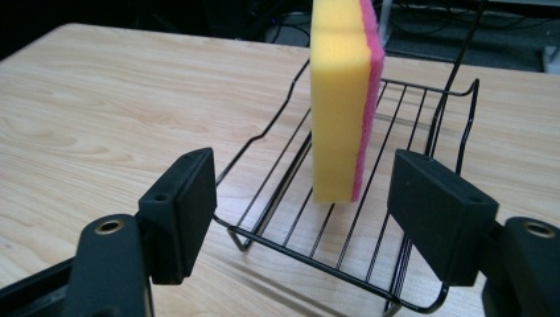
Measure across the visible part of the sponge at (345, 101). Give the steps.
Physical size ~ 2.8 cm
Edges: (312, 101), (375, 101)
Size in pixels = 375 - 312 = 63 px
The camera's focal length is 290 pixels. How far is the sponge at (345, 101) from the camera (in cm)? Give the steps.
Depth = focal length * physical size / size in pixels = 290 * 2.8 / 63 = 12.9 cm
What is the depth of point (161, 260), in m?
0.07
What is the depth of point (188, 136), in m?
0.31
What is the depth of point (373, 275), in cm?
19.7
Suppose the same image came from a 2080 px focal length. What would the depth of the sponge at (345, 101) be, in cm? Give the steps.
Depth = focal length * physical size / size in pixels = 2080 * 2.8 / 63 = 92.4 cm
